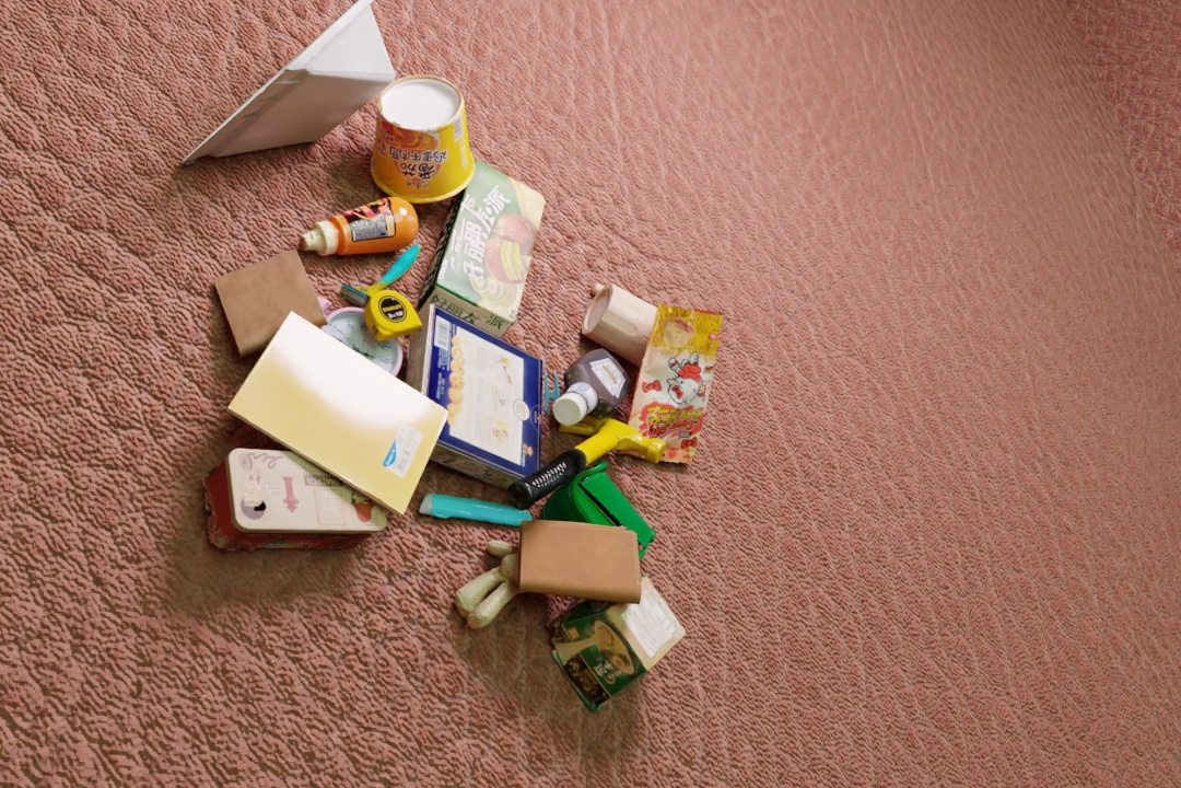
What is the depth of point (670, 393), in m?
1.284
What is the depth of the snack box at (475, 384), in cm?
119.0
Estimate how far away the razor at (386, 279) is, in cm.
124.1
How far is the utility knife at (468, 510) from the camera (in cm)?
116.0
